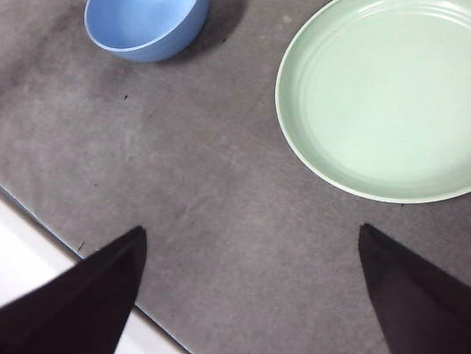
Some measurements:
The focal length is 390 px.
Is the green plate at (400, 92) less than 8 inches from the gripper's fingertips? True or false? False
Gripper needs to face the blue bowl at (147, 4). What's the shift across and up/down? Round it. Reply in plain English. To point right at the blue bowl, I need to shift 5 inches left and 2 inches up.
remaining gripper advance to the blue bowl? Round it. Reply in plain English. Measured along the approach axis, the fingertips are short of the blue bowl by 15 inches.
